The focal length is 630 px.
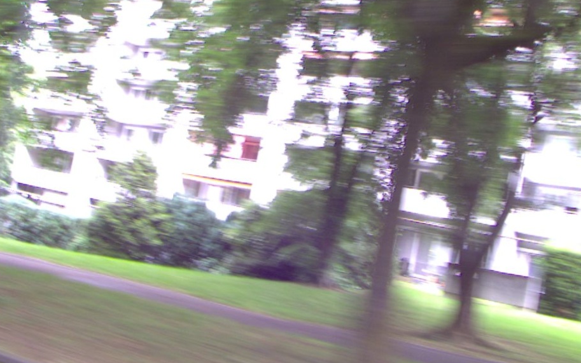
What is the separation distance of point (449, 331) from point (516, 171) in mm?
3465

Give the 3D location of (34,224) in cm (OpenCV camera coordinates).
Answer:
(-1288, 209, 3099)

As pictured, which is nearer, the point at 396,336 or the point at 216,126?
the point at 396,336

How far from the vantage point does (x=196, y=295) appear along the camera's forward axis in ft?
48.5

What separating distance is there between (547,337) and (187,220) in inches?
649

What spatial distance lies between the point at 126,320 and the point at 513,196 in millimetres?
8301

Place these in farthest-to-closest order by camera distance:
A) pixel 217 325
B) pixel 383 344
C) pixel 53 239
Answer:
1. pixel 53 239
2. pixel 217 325
3. pixel 383 344

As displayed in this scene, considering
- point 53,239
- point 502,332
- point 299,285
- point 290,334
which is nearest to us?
point 290,334

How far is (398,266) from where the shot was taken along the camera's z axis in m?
6.33

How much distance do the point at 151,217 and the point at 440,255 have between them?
15501mm

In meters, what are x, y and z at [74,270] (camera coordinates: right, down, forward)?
(-5.53, 2.18, 15.71)

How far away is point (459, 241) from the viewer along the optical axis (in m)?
13.2

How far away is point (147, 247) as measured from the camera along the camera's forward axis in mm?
26983

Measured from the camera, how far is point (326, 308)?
52.9 ft

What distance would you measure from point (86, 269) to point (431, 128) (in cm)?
1232

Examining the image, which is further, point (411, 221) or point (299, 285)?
point (299, 285)

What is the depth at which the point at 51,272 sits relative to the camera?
48.1ft

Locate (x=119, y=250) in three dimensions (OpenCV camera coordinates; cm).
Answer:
(-741, 288, 2680)

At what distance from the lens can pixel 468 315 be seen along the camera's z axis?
13000 mm

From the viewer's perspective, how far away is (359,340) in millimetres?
6146

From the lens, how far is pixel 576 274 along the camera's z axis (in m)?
22.5

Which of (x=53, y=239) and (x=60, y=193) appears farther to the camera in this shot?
(x=60, y=193)

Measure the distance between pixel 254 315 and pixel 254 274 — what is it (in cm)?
954
